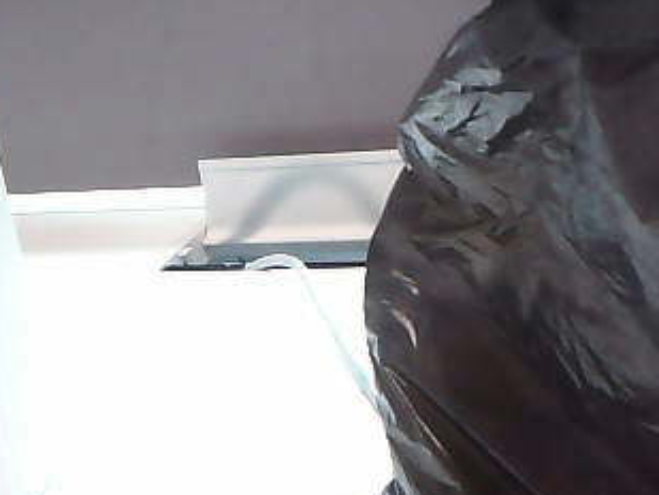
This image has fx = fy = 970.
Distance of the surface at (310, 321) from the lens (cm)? 59.6 cm
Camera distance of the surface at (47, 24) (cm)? 80.4 cm
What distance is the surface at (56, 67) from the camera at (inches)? 32.2 in
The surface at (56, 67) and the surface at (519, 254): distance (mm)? 673 mm
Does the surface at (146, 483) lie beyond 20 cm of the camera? yes
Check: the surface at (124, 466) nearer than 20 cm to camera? no
